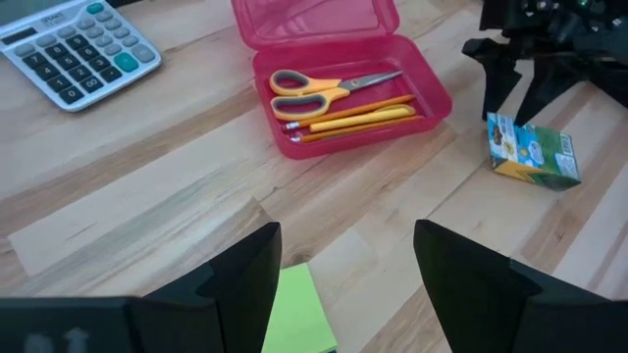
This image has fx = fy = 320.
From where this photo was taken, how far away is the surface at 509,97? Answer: 18.5 inches
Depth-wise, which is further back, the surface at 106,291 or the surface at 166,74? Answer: the surface at 166,74
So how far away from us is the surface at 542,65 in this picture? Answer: 13.3 inches
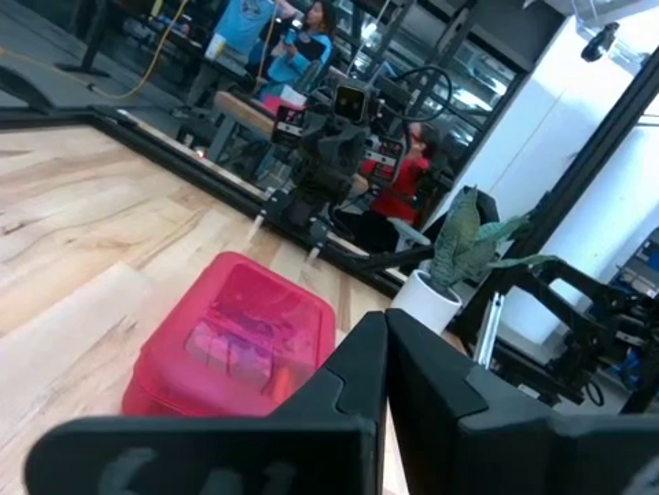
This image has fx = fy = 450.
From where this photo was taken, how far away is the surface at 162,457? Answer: 1.4 inches
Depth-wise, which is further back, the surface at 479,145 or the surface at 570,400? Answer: the surface at 479,145
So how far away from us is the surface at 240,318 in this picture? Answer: 16.8 inches
